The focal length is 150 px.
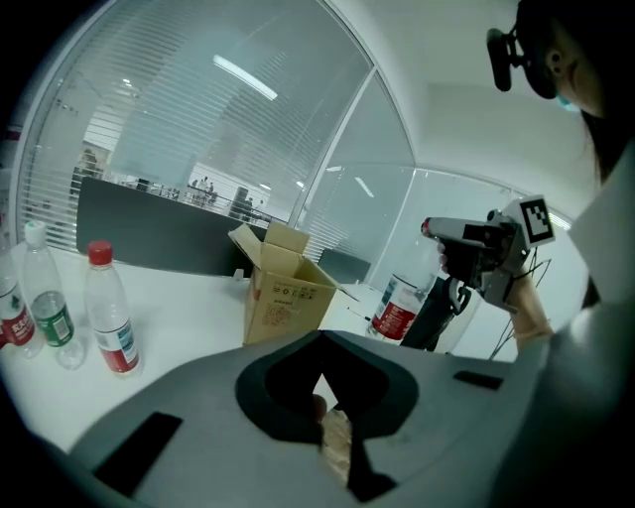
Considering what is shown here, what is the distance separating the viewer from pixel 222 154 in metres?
0.44

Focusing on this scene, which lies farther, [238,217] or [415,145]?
[415,145]

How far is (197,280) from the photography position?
45.9 cm

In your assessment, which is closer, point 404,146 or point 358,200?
point 358,200

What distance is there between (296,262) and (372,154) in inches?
38.37

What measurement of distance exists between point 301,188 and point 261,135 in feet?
1.01

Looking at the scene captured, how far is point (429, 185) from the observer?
4.730ft

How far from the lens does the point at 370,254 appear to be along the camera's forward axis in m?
1.48

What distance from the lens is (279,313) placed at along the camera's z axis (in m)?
0.33

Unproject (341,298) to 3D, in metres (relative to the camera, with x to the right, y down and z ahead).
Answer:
(0.142, 0.283, 0.940)

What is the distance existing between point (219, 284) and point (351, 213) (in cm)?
90.3

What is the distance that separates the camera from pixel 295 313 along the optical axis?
343 millimetres

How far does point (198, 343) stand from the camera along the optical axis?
255mm

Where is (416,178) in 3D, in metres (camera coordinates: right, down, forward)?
(1.197, -0.953, 1.552)

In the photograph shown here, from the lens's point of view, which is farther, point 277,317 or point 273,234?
point 273,234

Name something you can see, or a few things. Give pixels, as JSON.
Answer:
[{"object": "dark panel", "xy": [150, 233]}]

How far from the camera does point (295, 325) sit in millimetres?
356

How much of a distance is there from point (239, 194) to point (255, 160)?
0.16 m
